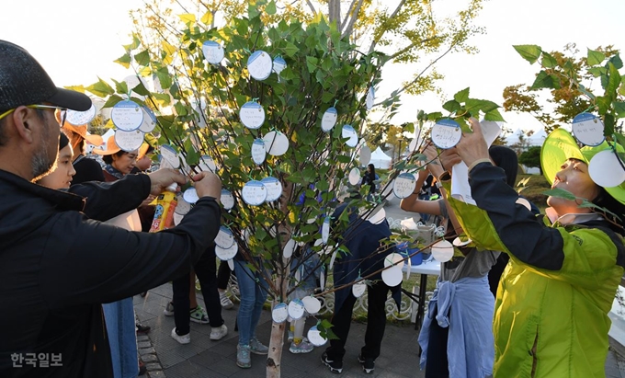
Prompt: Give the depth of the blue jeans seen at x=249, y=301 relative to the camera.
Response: Roughly 459.6 cm from the viewpoint.

